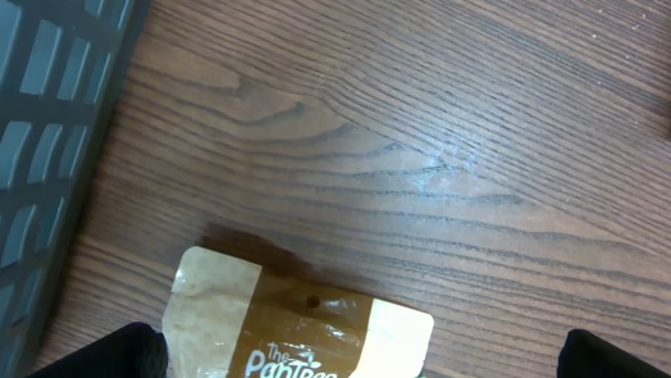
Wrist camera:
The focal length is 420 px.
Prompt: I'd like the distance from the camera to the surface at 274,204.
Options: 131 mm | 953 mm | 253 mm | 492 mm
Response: 253 mm

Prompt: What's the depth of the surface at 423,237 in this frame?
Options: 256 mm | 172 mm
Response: 256 mm

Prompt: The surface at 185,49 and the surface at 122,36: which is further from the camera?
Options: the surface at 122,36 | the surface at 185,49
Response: the surface at 185,49

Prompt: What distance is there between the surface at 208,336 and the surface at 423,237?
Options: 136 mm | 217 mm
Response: 136 mm

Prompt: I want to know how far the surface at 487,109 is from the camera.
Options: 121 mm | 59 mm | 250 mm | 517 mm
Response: 250 mm

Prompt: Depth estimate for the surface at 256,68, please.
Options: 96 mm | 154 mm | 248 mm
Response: 248 mm

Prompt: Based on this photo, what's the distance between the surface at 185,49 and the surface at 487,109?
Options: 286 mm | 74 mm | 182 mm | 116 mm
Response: 182 mm

